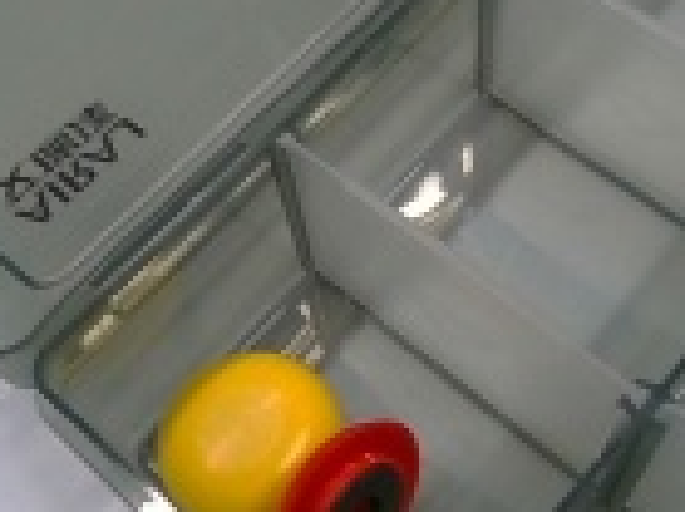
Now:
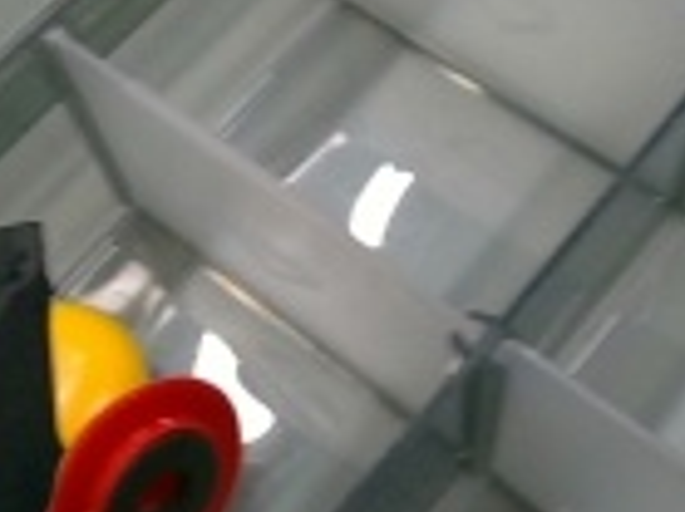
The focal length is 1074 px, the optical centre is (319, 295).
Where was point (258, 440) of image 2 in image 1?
[426, 474]
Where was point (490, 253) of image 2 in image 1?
[617, 320]
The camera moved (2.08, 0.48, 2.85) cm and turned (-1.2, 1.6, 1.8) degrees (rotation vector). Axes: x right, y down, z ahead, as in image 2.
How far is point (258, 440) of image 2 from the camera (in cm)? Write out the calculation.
Same point in image 1: (426, 474)
Lens distortion: small
With the camera's turn undone = (426, 474) rotated by (1.2, -1.6, -1.8) degrees = (401, 448)
Shift in x = 401 - 258 = 143 px
Pixels from centre = 401 - 319 = 82 px
Depth = (focal length * move right - pixels from centre * move ahead) / shift = (1074 * 2.08 - 82 * 2.85) / 143 = (2233.92 - 233.7) / 143 = 2000.22 / 143 = 14.0 cm
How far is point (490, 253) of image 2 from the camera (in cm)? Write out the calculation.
Same point in image 1: (617, 320)
Lens distortion: small
With the camera's turn undone = (617, 320) rotated by (1.2, -1.6, -1.8) degrees = (585, 289)
Shift in x = 585 - 490 = 95 px
Pixels from centre = 585 - 319 = 266 px
Depth = (focal length * move right - pixels from centre * move ahead) / shift = (1074 * 2.08 - 266 * 2.85) / 95 = (2233.92 - 758.1) / 95 = 1475.82 / 95 = 15.5 cm
